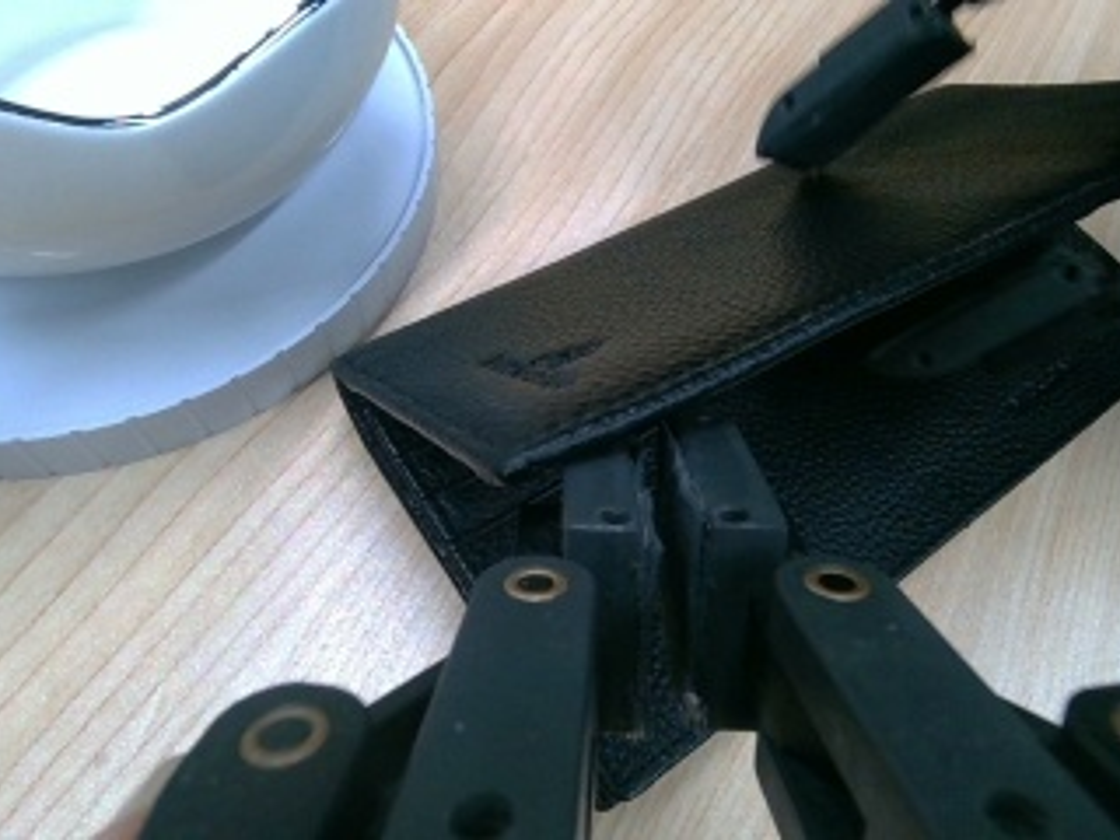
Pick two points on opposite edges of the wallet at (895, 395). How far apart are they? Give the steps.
Actual size ~ 8.5 cm
Edges: (796, 173), (957, 531)
Size in pixels = sqrt((957 - 796)**2 + (531 - 173)**2) = 393 px
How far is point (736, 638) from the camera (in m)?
0.078
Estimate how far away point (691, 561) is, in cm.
7.8
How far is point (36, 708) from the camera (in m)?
0.131
